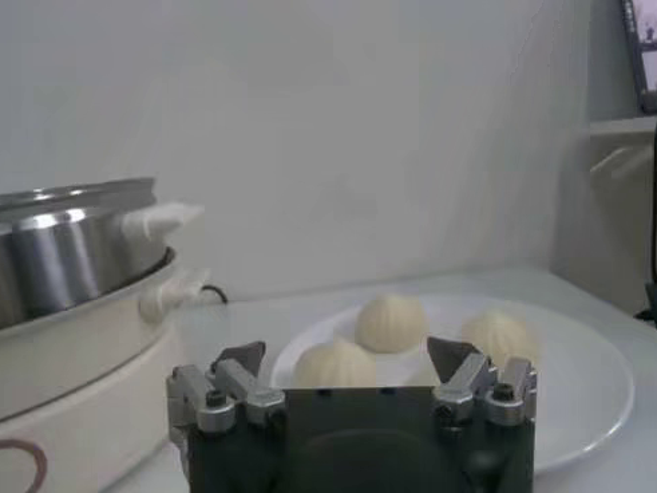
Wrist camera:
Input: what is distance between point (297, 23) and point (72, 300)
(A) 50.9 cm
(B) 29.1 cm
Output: (A)
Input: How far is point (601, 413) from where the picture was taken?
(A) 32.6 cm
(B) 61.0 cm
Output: (A)
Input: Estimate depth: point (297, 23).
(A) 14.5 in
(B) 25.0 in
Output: (B)
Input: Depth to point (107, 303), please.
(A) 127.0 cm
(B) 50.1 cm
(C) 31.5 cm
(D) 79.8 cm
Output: (C)
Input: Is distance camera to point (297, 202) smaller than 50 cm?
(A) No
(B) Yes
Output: (A)
